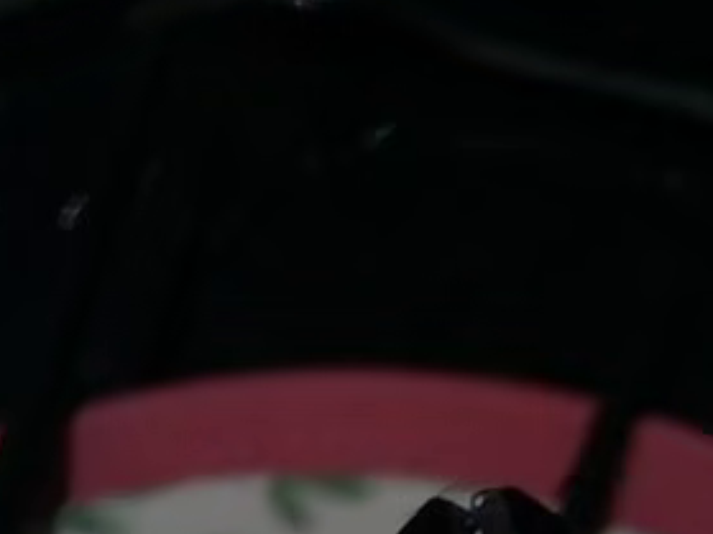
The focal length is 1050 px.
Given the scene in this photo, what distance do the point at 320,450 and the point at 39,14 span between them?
0.148m

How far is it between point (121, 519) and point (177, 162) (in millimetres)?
87

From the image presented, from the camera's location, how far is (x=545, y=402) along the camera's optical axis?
0.456 feet

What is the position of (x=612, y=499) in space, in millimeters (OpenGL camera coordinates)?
(32, -29, -126)

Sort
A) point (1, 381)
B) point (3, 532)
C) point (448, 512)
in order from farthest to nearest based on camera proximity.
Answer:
1. point (1, 381)
2. point (3, 532)
3. point (448, 512)

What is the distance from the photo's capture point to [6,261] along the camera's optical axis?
182 millimetres

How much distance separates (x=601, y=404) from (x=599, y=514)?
18 mm

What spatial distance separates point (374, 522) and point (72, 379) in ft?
0.170

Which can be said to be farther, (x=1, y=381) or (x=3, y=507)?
(x=1, y=381)

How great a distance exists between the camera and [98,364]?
16.0 cm

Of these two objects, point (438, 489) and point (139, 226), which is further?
point (139, 226)

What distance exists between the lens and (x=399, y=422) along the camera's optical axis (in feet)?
0.454

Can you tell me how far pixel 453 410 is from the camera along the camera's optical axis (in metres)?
0.139

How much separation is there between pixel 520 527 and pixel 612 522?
1.44 inches

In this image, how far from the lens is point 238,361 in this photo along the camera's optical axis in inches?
6.43

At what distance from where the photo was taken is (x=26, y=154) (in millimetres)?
204

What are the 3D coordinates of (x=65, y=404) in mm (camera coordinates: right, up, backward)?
(-40, -19, -142)

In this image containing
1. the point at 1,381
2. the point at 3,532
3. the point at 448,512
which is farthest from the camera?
the point at 1,381

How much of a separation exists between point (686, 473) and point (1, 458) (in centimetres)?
8.7

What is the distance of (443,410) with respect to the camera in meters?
0.139

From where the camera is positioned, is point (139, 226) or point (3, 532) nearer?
point (3, 532)

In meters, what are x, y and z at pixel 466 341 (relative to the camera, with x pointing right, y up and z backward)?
(0.018, -0.012, -0.169)

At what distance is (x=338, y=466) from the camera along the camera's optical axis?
0.441 feet
